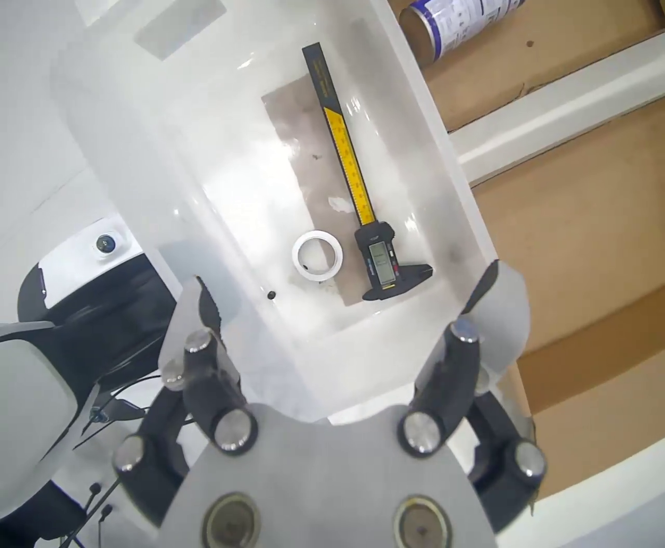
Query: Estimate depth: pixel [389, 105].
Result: 21.6 centimetres.
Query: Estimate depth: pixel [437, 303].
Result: 26.0 centimetres.
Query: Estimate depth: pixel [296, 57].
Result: 21.0 centimetres.
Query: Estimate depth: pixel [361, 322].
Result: 26.7 centimetres.
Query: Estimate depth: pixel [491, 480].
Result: 6.1 centimetres.
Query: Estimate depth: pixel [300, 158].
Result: 22.9 centimetres.
